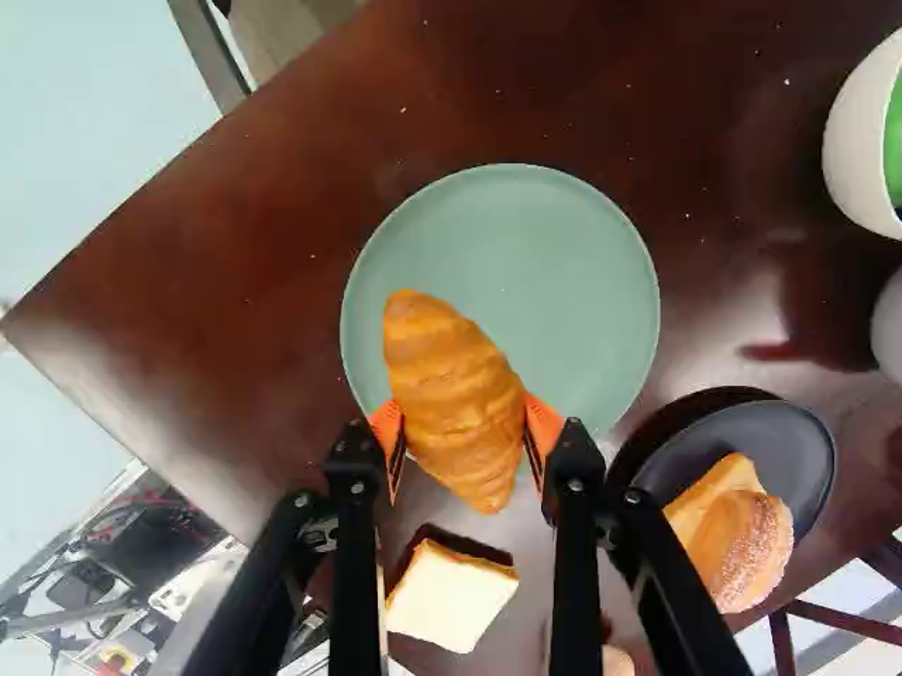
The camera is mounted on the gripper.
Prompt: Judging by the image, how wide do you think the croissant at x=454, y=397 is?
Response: approximately 59 millimeters

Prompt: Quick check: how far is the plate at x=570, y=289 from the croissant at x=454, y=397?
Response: approximately 169 millimeters

